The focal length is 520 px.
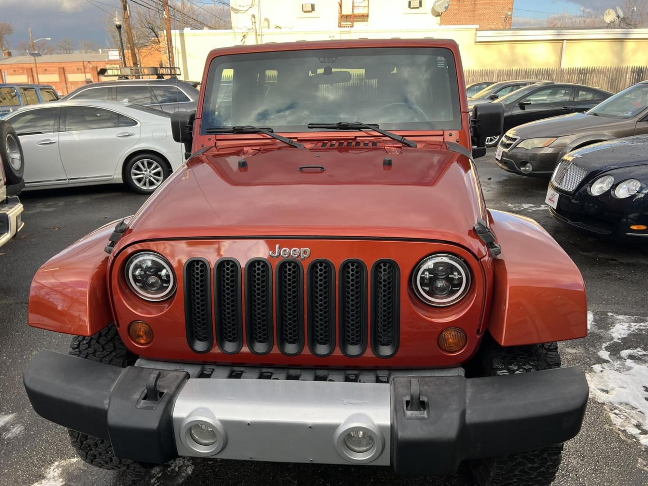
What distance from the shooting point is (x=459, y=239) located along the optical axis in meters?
1.91

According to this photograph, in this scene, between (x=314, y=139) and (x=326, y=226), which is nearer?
(x=326, y=226)

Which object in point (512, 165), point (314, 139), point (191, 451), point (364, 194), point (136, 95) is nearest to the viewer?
point (191, 451)

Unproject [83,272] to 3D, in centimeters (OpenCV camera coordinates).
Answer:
(-98, 12, 212)

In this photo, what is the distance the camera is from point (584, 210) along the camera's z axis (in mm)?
5094

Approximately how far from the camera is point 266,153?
9.66ft

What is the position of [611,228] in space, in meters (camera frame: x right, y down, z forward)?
(2.73, -0.14, 4.95)

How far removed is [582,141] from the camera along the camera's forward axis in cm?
768

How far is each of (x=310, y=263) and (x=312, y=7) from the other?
34.5m

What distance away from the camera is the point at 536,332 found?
1.91 meters

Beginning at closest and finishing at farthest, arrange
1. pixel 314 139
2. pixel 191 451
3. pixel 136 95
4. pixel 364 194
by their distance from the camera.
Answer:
pixel 191 451 < pixel 364 194 < pixel 314 139 < pixel 136 95

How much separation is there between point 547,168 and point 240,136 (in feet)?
20.0

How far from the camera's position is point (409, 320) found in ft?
6.39

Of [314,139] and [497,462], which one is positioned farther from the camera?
[314,139]

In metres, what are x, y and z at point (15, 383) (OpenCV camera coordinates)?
(-1.99, 0.90, 3.36)

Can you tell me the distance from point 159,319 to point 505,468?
149 cm

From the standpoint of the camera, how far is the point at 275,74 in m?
3.40

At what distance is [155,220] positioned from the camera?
2.12m

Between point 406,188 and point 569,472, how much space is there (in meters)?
1.60

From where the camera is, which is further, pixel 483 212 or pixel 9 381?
pixel 9 381

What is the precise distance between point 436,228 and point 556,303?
52 cm

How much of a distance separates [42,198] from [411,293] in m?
8.39

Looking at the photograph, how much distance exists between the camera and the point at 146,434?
1.79m
